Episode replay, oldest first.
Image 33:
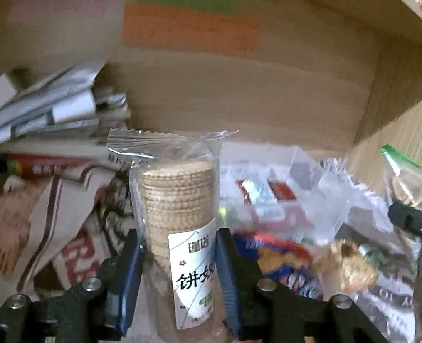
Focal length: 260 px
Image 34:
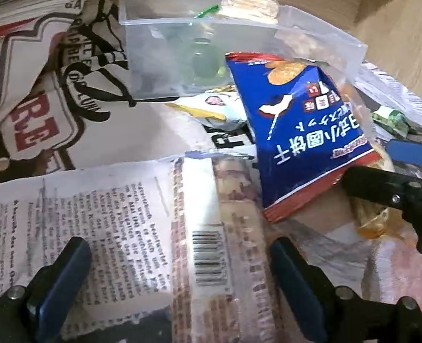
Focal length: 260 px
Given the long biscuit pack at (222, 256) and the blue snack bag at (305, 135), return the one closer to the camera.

Going with the long biscuit pack.

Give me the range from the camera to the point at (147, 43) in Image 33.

That's 324 mm.

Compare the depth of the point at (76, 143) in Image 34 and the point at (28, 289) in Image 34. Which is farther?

The point at (76, 143) in Image 34.

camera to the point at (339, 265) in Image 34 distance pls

124 mm.

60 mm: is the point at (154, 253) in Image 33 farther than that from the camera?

Yes.

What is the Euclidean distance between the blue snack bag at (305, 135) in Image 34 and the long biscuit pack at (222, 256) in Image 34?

Just about 86 mm.

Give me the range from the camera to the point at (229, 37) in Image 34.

Around 185 mm.

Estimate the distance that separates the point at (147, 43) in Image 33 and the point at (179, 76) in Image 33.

The distance is about 71 mm.

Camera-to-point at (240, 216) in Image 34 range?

Close to 115 mm.

